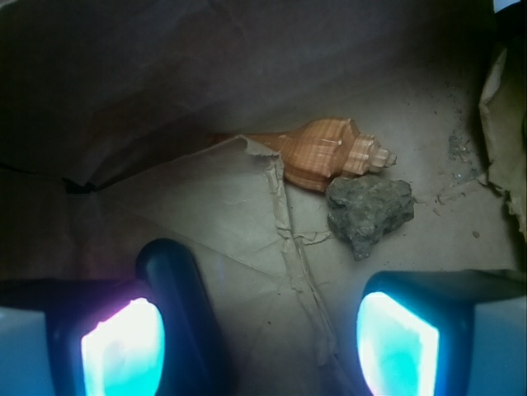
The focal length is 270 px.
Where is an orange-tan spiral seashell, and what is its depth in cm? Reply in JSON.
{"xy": [330, 153], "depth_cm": 11.0}
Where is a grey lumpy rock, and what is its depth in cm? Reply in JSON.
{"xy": [370, 211], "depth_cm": 10.3}
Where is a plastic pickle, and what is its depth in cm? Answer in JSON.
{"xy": [182, 300], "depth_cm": 11.7}
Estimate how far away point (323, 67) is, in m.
0.133
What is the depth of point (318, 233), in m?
0.130
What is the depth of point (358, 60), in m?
0.135
